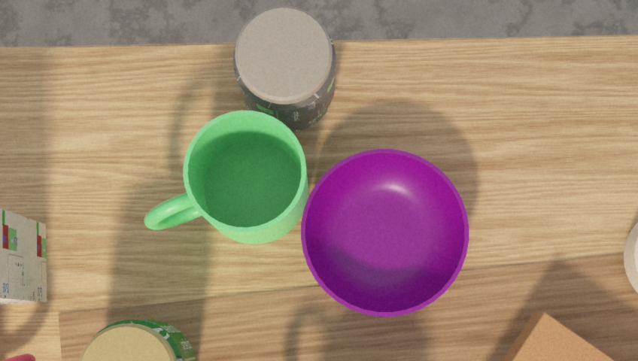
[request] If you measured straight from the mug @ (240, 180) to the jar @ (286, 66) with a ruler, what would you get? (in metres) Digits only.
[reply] 0.123
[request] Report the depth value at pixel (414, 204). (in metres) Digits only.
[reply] 0.769
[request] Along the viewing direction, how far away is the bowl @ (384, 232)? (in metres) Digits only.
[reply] 0.766
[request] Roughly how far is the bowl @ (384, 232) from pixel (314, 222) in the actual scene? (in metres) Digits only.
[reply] 0.054
